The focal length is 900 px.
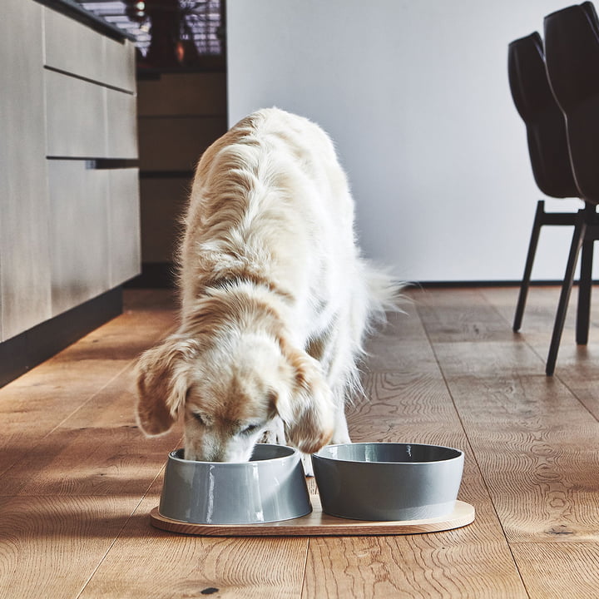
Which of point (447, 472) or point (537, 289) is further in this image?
point (537, 289)

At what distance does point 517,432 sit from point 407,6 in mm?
3293

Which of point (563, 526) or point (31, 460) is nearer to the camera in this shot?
point (563, 526)

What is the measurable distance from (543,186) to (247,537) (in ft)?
7.33

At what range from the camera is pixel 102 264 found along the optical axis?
3.59m

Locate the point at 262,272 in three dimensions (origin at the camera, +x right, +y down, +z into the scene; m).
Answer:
(-0.06, -0.05, 1.52)

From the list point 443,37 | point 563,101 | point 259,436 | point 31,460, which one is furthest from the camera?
point 443,37

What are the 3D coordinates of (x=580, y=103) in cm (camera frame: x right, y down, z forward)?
(78, -54, 250)

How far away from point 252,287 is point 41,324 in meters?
1.70

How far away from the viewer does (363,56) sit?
191 inches

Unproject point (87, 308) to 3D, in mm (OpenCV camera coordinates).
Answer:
(-836, 34, 3553)

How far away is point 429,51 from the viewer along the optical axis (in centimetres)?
485

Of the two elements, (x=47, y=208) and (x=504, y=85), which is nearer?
(x=47, y=208)

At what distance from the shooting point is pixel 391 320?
153 inches

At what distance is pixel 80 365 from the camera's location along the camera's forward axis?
295 centimetres

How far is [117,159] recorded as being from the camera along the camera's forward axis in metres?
3.92

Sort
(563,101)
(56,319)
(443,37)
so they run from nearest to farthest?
(563,101), (56,319), (443,37)

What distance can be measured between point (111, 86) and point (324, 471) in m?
2.65

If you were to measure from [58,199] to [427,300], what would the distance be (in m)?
2.11

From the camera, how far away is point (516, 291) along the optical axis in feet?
15.9

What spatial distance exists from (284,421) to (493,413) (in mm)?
1040

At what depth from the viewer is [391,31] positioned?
4.82 m

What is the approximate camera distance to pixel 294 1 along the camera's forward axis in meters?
4.79
